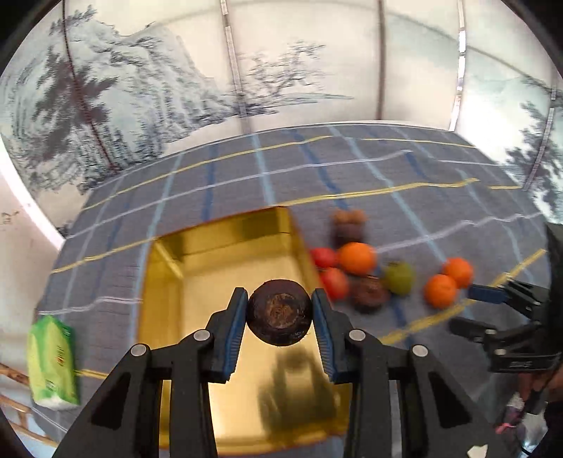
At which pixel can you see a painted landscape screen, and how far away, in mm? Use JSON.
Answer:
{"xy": [141, 88], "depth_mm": 430}

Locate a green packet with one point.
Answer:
[53, 363]

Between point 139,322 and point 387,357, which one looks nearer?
point 387,357

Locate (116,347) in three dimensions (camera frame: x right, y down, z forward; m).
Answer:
(-0.207, 0.138, 0.191)

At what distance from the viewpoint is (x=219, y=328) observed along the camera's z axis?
0.081 metres

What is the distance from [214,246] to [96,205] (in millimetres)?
461

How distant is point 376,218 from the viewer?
0.292 metres

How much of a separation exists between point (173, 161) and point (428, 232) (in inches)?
23.32

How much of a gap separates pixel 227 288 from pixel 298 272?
86 mm

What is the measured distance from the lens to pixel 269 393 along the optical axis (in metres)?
0.166

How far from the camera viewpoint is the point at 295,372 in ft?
0.585

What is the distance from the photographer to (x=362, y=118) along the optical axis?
66.6 cm

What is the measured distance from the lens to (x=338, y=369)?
0.061 metres

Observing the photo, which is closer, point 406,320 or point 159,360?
point 159,360

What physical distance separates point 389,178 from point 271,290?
1.144 ft

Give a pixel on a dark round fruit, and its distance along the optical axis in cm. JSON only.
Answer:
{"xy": [279, 314], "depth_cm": 10.5}

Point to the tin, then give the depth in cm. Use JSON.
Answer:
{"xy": [225, 247], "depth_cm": 28.7}

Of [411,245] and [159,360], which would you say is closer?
[159,360]

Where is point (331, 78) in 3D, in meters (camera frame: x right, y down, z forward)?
(0.168, -0.525, 0.550)

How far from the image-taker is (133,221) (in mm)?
354

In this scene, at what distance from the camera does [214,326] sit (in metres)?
0.082
